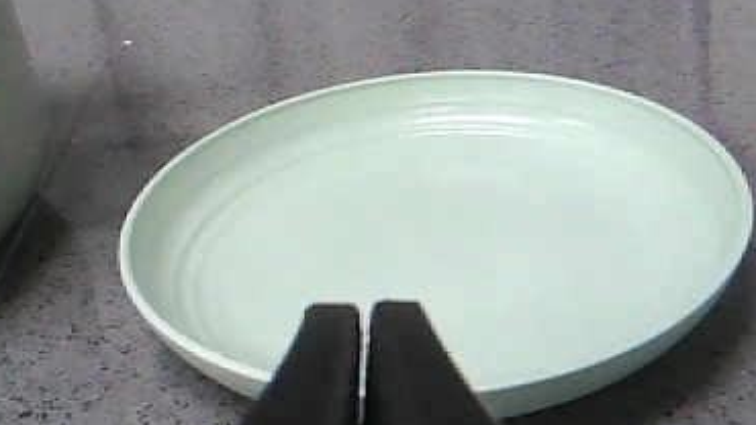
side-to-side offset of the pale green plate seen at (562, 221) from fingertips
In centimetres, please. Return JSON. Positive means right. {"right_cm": 6.9}
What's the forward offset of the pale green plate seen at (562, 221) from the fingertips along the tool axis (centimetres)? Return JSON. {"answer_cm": 20.6}
